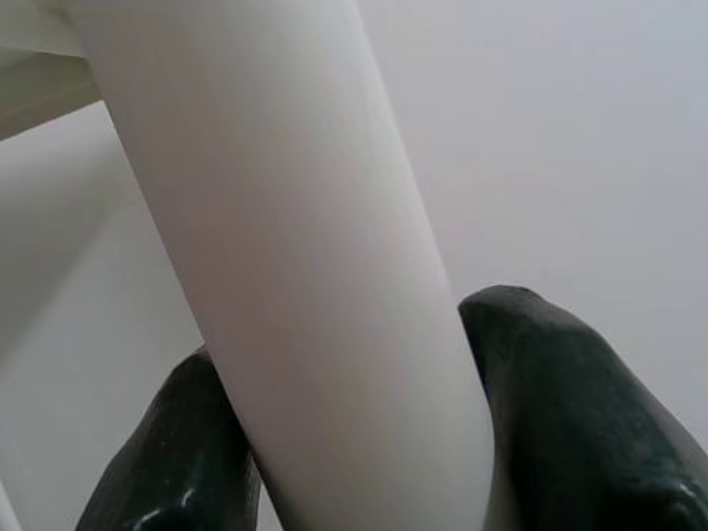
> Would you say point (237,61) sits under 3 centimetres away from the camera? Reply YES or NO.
NO
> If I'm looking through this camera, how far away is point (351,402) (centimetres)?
Approximately 6 centimetres
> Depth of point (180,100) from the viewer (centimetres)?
Approximately 6 centimetres
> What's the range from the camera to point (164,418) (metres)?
Approximately 0.07 metres
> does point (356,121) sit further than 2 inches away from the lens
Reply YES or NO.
YES
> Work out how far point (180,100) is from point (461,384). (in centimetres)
Approximately 4 centimetres
